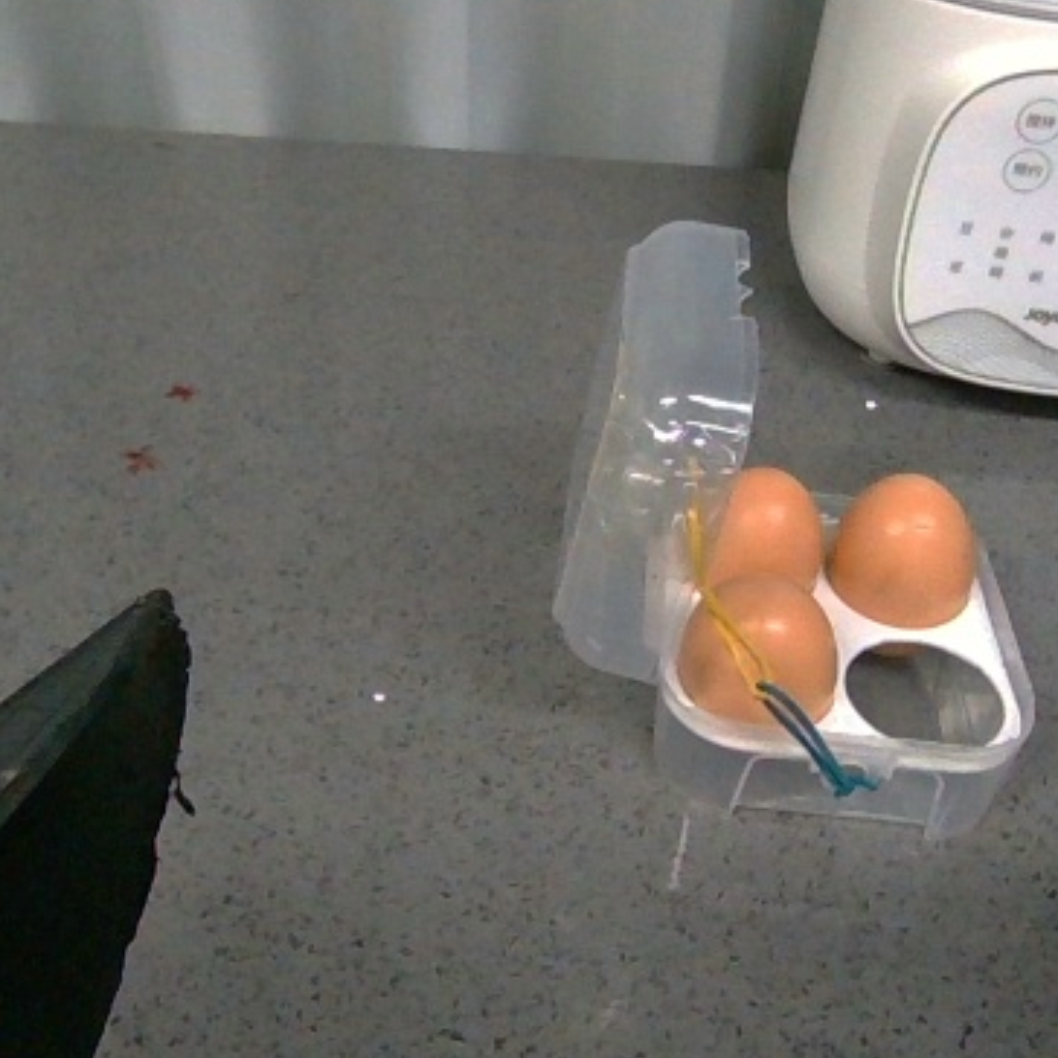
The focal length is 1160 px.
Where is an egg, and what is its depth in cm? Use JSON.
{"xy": [899, 565], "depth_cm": 32.1}
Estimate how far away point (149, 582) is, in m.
0.377
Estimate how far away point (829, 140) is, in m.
0.479
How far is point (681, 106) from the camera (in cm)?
69.2
